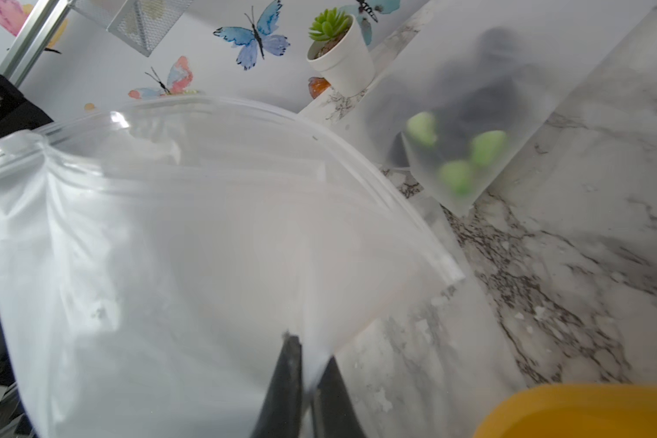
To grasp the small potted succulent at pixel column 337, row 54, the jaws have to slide right.
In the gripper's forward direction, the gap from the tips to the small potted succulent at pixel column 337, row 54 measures 0.40 metres.
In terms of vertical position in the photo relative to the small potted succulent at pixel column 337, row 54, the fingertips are further down.
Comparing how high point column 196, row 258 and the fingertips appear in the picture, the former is higher.
